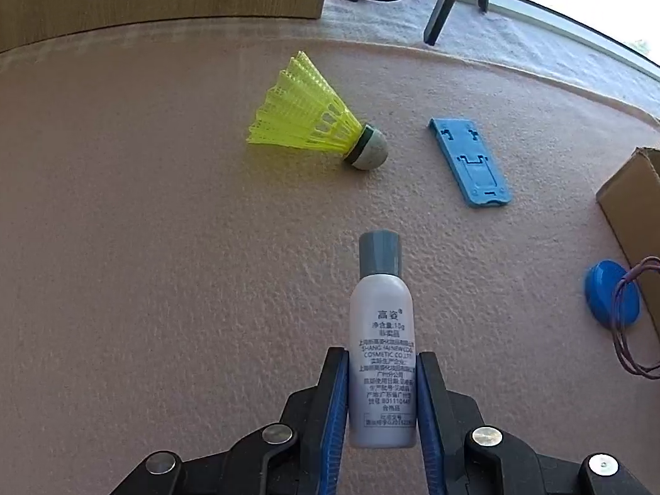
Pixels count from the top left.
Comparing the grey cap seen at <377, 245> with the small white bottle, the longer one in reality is the small white bottle.
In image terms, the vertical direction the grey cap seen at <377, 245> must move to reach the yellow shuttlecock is up.
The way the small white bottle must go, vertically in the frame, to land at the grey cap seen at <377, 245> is up.
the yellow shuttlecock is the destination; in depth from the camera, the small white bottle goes farther
